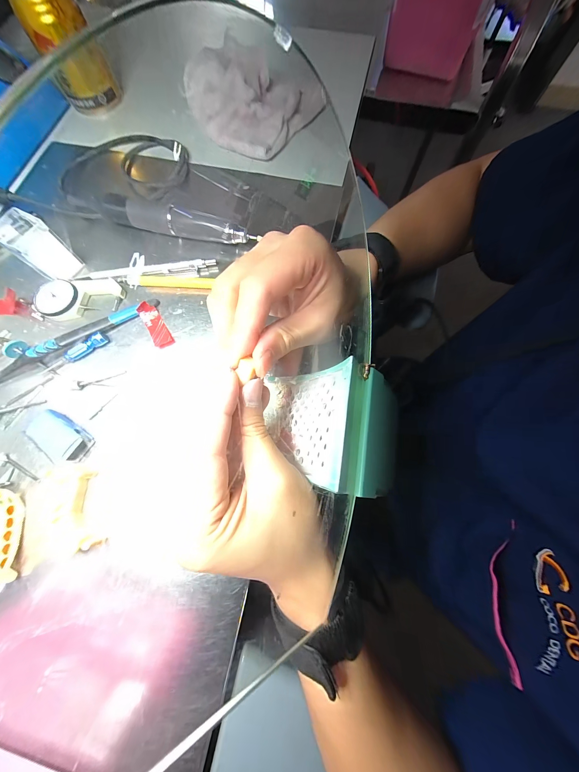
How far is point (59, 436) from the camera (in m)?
0.189
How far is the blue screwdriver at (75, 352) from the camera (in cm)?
22.0
